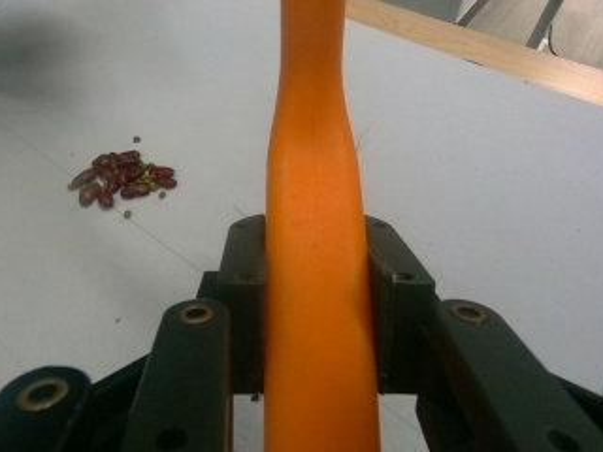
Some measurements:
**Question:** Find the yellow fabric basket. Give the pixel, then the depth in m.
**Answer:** Not in this picture.

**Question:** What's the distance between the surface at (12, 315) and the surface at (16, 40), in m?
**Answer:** 0.296

